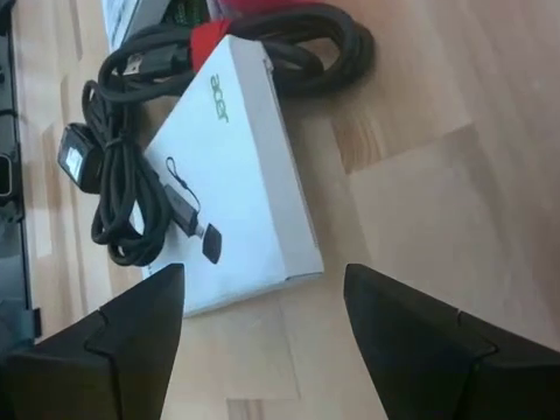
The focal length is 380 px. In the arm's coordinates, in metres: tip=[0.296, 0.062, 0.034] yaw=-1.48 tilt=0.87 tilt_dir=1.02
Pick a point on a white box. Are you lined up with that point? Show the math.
White box: pixel (222, 138)
Where the gripper would land if lowered vertically: (269, 277)
Gap right in the image ~ -0.020 m
Gap up in the image ~ 0.046 m
Image right, in the arm's axes = (cos(yaw), sin(yaw)) = (cos(-1.48), sin(-1.48)) = (0.091, -0.996)
Image up, in the arm's axes = (-sin(yaw), cos(yaw)) = (0.996, 0.091)
Move = gap right * image right + gap up * image up = -0.020 * (0.091, -0.996) + 0.046 * (0.996, 0.091) = (0.044, 0.024) m
Target = tip + move = (0.296, 0.062) + (0.044, 0.024) = (0.340, 0.086) m
Distance to move = sqrt(0.044**2 + 0.024**2) = 0.050 m
Lined up (within 0.02 m)? 0.050 >= 0.02, so no
